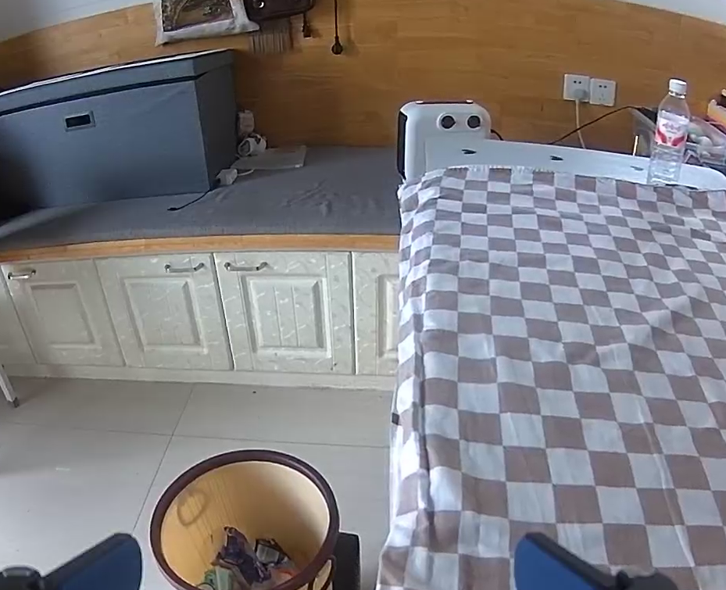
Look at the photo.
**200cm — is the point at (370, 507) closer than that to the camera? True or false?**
true

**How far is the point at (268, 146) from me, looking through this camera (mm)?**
approximately 1826mm

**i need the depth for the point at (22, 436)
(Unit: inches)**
approximately 58in

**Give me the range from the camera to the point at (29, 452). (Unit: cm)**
approximately 142cm

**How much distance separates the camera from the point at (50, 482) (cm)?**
approximately 133cm

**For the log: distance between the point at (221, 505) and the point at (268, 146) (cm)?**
approximately 131cm

